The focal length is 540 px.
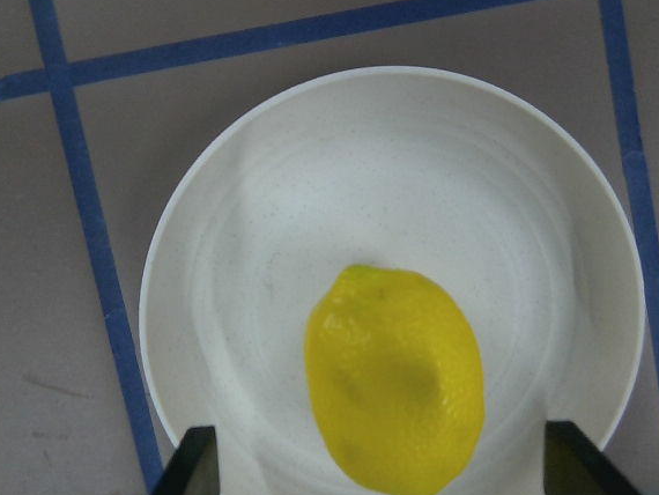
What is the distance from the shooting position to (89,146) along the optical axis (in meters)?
0.23

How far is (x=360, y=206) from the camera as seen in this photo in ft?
0.74

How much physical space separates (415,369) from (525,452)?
9.6cm

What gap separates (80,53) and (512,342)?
0.722ft

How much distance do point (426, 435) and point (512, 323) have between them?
81mm

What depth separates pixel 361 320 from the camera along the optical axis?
0.18 m

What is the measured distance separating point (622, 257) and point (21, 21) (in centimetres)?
26.1

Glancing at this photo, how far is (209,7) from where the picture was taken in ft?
0.73

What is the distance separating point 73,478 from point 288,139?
18.0 cm

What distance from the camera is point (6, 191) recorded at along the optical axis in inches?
9.03

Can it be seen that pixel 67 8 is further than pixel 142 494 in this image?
No

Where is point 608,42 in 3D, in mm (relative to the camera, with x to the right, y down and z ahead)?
(118, -87, 223)

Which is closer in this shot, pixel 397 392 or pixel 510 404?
pixel 397 392

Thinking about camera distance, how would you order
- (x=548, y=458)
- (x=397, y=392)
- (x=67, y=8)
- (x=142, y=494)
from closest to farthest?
(x=548, y=458)
(x=397, y=392)
(x=67, y=8)
(x=142, y=494)

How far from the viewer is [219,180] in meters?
0.21

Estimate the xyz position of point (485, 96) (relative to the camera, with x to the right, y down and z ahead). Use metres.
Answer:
(0.059, -0.057, 0.202)

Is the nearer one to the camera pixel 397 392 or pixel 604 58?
pixel 397 392

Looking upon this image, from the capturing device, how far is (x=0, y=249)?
0.23m

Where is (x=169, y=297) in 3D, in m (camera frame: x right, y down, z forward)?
(-0.064, 0.020, 0.216)

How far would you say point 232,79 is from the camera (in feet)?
0.74

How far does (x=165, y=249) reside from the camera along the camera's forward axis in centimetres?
20.8

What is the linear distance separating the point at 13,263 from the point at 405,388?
176 millimetres

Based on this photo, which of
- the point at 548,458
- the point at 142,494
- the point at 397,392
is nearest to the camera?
the point at 548,458
